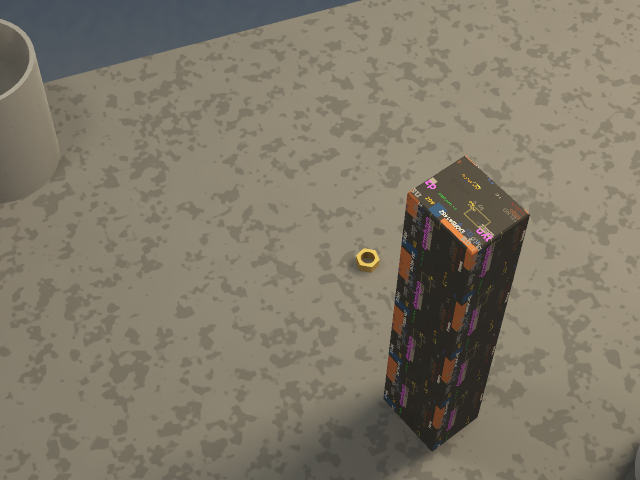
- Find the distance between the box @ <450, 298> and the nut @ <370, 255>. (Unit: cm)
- Somewhere around 19.9 cm.
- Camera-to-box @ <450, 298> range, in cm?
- The camera is 56.8 cm from the box @ <450, 298>.
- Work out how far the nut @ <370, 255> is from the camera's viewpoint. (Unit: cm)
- 76.4 cm or so.
